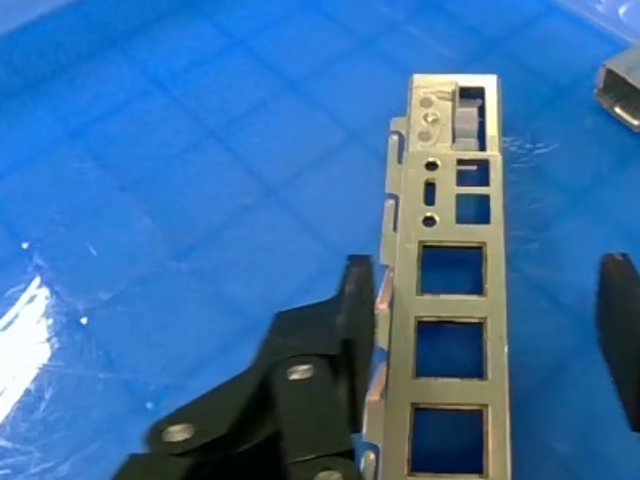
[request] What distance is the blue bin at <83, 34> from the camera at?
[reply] Around 25.7 centimeters.
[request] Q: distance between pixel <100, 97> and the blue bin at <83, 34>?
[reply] Around 3.3 centimeters, point to point.
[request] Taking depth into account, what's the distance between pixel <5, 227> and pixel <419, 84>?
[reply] 12.2 centimeters
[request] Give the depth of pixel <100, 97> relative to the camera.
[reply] Around 23.8 centimeters.
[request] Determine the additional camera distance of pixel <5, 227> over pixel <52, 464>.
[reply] Approximately 4.1 centimeters.
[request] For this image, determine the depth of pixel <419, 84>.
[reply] Pixel <419, 84> sits about 20.2 centimeters away.
